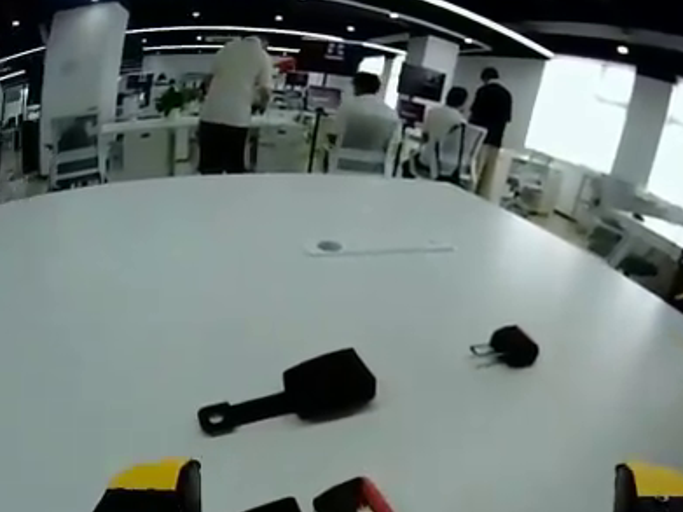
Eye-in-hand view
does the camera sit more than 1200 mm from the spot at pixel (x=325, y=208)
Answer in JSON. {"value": false}
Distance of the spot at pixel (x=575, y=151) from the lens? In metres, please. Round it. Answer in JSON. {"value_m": 4.38}
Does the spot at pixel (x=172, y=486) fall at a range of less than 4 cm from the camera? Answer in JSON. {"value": false}
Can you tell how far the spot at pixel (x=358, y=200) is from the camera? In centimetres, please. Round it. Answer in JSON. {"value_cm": 94}
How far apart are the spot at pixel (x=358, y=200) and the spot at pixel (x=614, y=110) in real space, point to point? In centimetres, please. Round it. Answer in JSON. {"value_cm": 495}
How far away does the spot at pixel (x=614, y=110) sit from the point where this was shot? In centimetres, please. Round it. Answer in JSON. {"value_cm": 377}
